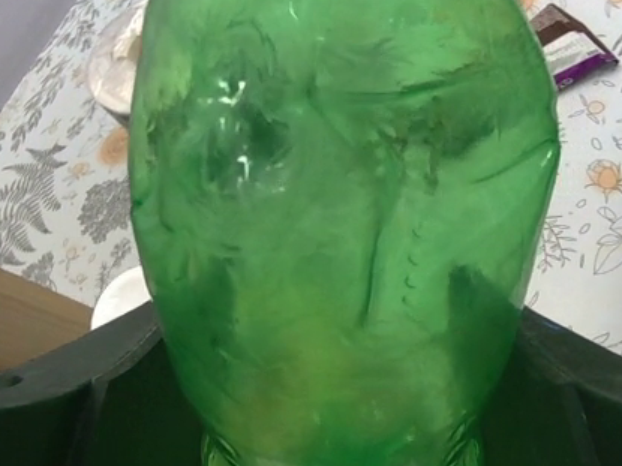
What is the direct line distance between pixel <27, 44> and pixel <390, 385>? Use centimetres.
66.5
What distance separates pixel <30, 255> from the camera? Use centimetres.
48.1
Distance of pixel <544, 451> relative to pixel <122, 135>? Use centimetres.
47.4
